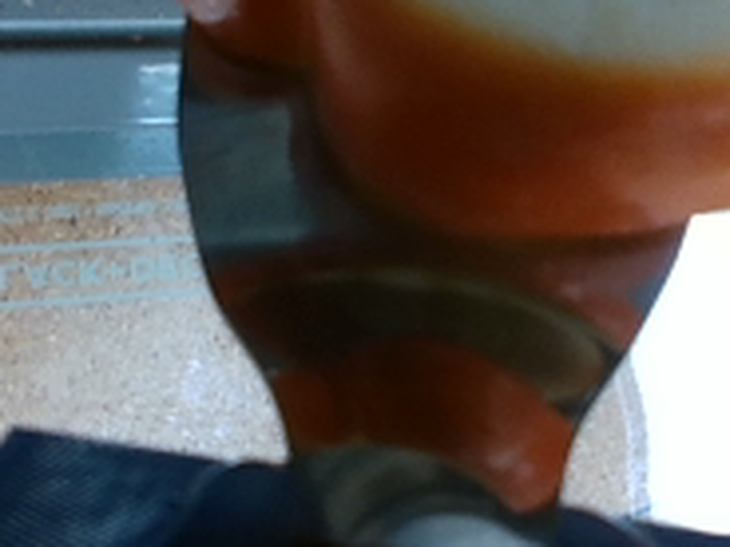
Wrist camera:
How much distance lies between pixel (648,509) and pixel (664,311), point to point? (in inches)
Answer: Roughly 2.0 in in a straight line.
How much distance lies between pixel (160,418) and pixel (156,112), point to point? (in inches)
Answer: Roughly 3.8 in in a straight line.
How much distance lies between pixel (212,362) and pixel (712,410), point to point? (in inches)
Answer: Roughly 5.2 in in a straight line.
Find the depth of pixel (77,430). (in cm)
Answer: Roughly 27.4 cm.
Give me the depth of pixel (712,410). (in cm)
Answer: Approximately 32.2 cm.
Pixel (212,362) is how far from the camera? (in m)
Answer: About 0.282 m from the camera.
